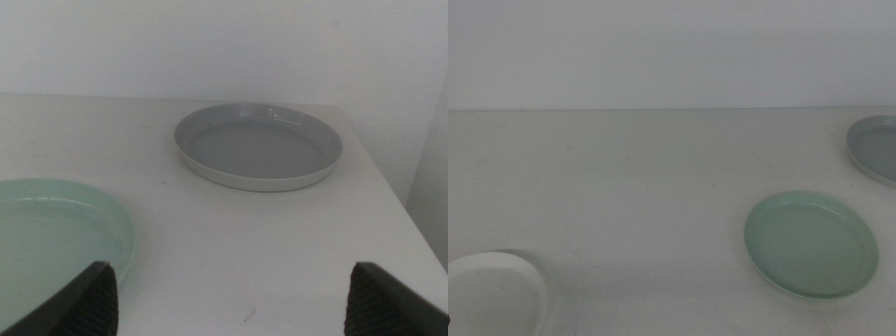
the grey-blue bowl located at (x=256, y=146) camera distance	0.52m.
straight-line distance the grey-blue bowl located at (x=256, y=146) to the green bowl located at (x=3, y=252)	0.29m.
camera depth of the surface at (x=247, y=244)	0.37m.
